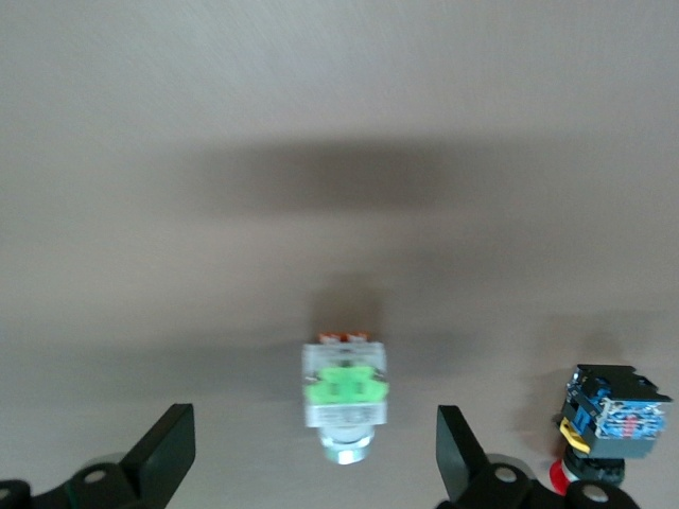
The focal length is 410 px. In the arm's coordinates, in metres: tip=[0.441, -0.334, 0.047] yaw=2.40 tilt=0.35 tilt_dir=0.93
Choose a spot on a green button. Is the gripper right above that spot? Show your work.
Green button: at (345, 395)
Spot straight below the gripper: (318, 331)
Error right in the picture ≈ 0.012 m
Error up in the picture ≈ -0.016 m
Picture right, in the arm's axes = (cos(yaw), sin(yaw)) = (cos(2.40), sin(2.40)) = (-0.737, 0.675)
Picture up, in the arm's axes = (-sin(yaw), cos(yaw)) = (-0.675, -0.737)
Move = error right × picture right + error up × picture up = 0.012 × (-0.737, 0.675) + (-0.016) × (-0.675, -0.737) = (0.002, 0.020) m
Target = tip + move = (0.441, -0.334) + (0.002, 0.020) = (0.443, -0.314) m
Distance to move = √(0.002² + 0.020²) = 0.02010 m
Lined up (within 0.02 m)? 0.02010 ≥ 0.02, so no
